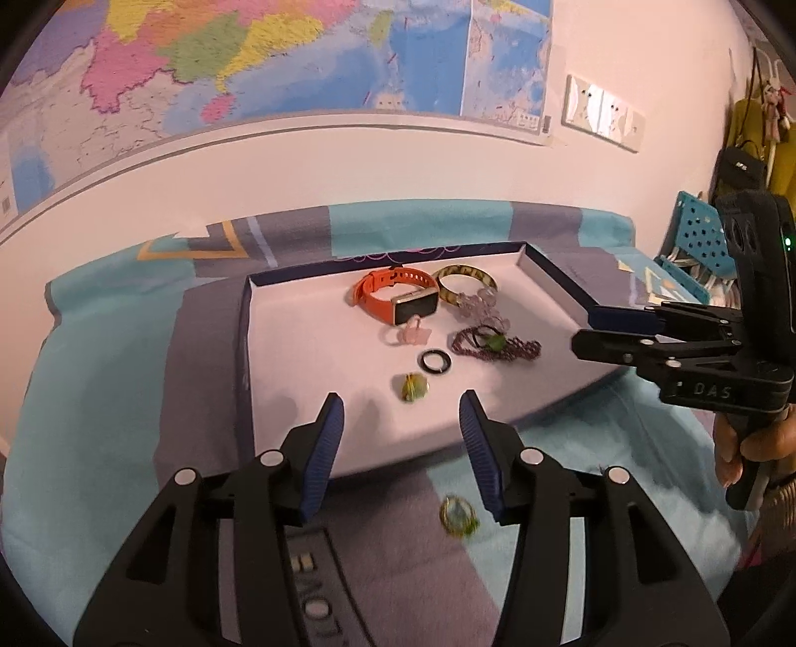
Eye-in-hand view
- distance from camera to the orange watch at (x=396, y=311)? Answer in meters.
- Approximately 0.24 meters.
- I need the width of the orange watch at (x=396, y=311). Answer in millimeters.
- I'd put it at 71 millimeters.
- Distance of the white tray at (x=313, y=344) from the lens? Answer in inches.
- It's roughly 9 inches from the lens.
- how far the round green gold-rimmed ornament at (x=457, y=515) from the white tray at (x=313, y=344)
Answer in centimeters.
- 16 centimeters
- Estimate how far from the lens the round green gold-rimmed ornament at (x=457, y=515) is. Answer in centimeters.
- That's 14 centimeters.
